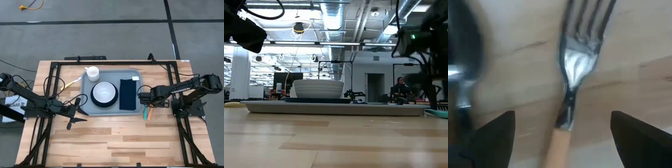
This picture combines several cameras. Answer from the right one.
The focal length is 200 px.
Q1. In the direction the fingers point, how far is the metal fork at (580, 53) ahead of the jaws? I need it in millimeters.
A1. It's 15 millimeters.

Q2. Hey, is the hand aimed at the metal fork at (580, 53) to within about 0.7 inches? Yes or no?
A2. No.

